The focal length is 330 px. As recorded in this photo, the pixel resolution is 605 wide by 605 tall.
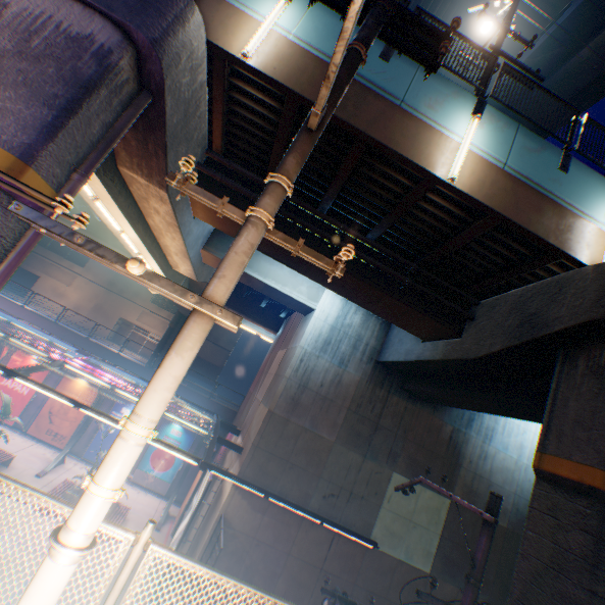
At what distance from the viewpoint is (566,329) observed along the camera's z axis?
7259mm

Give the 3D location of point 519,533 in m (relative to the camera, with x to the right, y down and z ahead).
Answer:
(9.94, 10.56, 15.45)

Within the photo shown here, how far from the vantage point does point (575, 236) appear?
769cm

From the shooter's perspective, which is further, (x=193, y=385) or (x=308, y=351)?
(x=193, y=385)

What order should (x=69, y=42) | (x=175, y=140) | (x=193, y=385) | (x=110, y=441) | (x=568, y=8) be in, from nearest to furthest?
1. (x=69, y=42)
2. (x=175, y=140)
3. (x=568, y=8)
4. (x=110, y=441)
5. (x=193, y=385)

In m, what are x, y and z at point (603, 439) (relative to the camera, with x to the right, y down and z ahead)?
(5.47, 2.49, 6.14)

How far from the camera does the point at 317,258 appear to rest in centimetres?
306

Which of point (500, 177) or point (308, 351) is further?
point (308, 351)

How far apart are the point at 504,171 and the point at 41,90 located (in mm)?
9067

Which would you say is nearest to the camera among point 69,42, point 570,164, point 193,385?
point 69,42

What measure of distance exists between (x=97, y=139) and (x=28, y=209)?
176 inches

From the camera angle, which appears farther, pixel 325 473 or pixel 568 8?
pixel 568 8

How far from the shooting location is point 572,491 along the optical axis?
247 inches

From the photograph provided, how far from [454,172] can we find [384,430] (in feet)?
38.0

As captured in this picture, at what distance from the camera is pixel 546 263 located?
8.08 m

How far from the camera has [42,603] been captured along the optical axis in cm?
201

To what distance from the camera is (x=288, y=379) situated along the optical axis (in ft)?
47.1

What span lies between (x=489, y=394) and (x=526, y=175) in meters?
6.36

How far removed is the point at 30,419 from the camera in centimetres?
2180

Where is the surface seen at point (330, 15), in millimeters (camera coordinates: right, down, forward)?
(614, -6476, 7254)

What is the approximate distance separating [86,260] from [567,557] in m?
52.8

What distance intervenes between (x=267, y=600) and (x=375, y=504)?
524 inches

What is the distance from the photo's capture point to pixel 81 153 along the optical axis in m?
5.54
